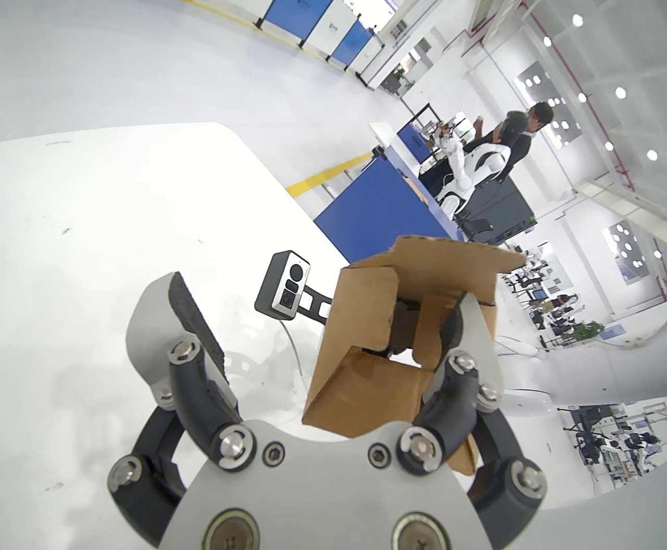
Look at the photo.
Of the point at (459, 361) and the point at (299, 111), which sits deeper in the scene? point at (299, 111)
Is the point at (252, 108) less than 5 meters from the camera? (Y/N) Y
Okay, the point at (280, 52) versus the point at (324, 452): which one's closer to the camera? point at (324, 452)
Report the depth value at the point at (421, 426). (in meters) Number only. 0.068
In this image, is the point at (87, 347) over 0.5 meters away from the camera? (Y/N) N
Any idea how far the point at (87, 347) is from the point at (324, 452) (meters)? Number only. 0.307
